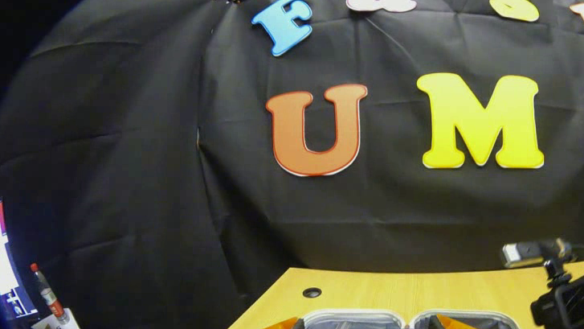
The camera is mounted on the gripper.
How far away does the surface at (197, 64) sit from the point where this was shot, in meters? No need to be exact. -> 0.84 m
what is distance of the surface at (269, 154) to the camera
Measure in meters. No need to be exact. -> 0.78 m
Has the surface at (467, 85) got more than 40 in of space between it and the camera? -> nope
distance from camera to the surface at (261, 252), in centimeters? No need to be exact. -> 81 cm
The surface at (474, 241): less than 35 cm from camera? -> nope
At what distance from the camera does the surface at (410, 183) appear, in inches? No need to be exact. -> 23 in
